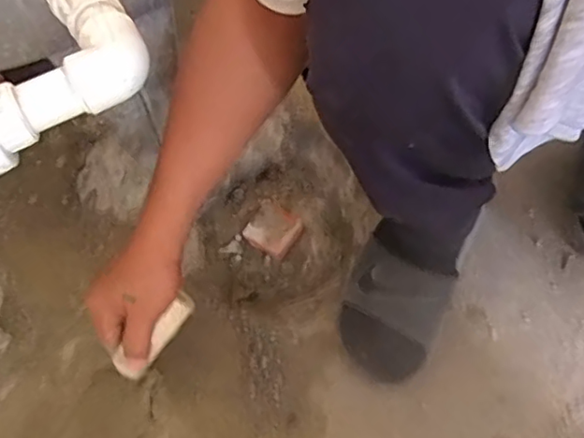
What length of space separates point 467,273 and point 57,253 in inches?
18.72

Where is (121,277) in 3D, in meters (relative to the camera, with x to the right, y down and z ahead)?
(-0.148, 0.051, 0.511)

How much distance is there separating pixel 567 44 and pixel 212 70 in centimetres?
28.5

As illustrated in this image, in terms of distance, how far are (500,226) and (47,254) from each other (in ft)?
1.75

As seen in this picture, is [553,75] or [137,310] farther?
[137,310]

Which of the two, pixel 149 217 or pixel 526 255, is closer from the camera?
pixel 149 217

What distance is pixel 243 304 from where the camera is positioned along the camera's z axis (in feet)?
2.21

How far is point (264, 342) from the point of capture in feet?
2.05

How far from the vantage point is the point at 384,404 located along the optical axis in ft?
1.93

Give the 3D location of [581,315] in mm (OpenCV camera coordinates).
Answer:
(306, 102, 622)

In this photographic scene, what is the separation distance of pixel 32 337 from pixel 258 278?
10.24 inches

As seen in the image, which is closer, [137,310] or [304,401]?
[137,310]

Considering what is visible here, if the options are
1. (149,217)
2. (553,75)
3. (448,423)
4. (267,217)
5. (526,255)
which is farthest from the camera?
(267,217)

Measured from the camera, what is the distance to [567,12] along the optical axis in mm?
217

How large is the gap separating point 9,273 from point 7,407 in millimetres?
156

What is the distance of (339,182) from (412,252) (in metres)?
0.19

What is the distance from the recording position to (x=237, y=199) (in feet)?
2.58

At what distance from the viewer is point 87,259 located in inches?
26.99

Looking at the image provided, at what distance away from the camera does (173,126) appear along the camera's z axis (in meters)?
0.48

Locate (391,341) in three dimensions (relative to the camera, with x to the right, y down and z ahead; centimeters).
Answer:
(10.1, 12.4, 59.8)

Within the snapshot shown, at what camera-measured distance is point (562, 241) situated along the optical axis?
66.0 centimetres

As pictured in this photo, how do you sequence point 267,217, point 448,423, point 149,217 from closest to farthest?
1. point 149,217
2. point 448,423
3. point 267,217

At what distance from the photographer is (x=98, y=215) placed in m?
0.70
